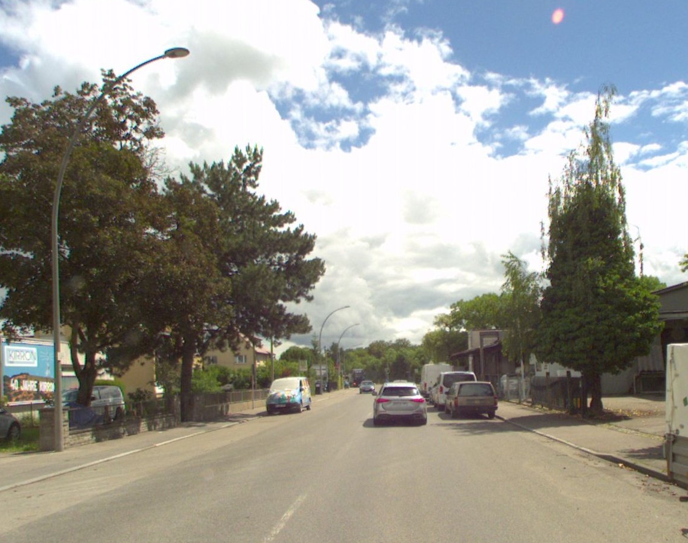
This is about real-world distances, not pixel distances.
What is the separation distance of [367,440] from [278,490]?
652cm

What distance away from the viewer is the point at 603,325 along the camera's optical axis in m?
18.1

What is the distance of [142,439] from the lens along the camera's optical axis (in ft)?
56.8

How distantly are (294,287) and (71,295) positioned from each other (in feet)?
37.7

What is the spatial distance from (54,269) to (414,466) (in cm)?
1421

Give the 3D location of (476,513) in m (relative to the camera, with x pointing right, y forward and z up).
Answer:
(1.48, 6.03, -2.65)

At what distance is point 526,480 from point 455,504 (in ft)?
6.87

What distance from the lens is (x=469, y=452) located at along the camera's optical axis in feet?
37.4

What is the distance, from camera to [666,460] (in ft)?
14.3

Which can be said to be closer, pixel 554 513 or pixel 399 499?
pixel 554 513

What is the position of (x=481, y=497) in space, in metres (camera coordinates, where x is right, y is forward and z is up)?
(1.75, 6.94, -2.83)

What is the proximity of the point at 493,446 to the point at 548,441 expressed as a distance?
1.67 metres

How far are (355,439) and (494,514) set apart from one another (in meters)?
8.87

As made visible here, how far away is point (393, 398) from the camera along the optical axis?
710 inches

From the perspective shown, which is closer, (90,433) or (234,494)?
(234,494)

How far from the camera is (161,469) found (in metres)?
10.7

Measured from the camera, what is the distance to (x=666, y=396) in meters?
4.40

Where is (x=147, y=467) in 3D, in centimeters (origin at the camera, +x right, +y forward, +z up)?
(-379, 1107, -376)

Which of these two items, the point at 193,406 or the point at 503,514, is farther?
the point at 193,406

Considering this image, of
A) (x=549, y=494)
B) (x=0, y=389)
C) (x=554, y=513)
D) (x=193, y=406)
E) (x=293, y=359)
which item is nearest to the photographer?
(x=554, y=513)

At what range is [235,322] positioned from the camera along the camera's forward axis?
26509 mm

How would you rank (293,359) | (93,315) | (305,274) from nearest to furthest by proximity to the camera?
(93,315) → (305,274) → (293,359)

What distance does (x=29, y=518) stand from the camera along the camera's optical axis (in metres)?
7.12
